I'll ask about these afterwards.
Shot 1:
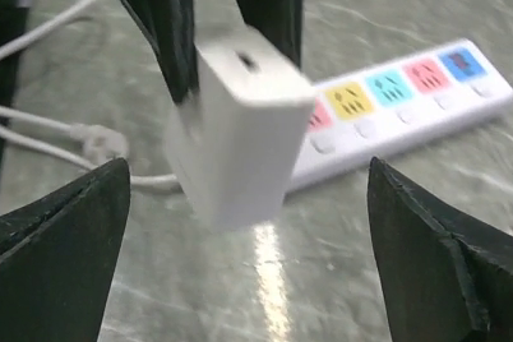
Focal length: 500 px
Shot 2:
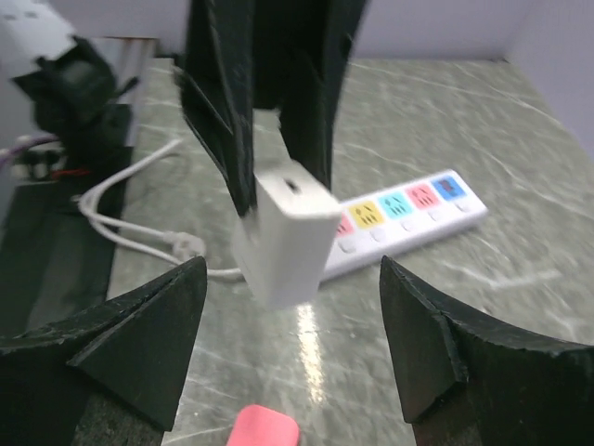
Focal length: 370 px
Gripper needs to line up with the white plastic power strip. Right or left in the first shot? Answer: right
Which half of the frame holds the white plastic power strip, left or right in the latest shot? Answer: right
